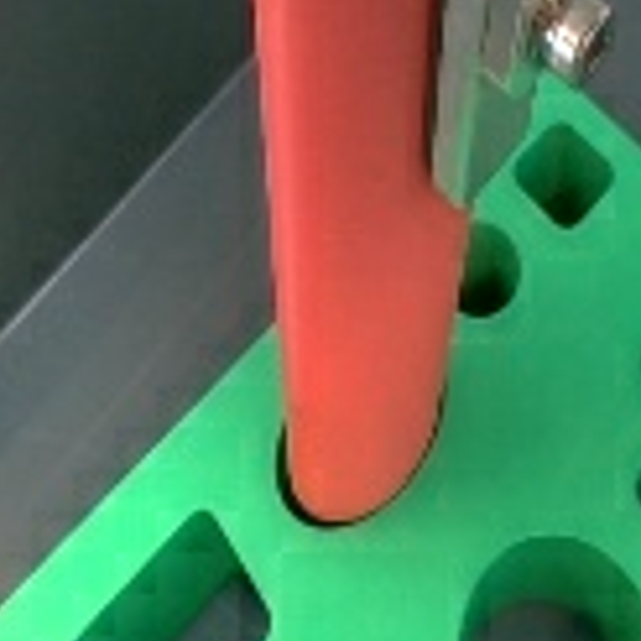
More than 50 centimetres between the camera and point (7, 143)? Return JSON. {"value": false}
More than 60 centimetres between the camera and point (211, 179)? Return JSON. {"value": false}
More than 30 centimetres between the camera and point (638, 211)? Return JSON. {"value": false}
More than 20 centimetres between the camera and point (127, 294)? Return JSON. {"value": true}
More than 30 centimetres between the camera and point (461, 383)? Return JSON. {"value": false}
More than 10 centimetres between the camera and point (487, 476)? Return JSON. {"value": true}
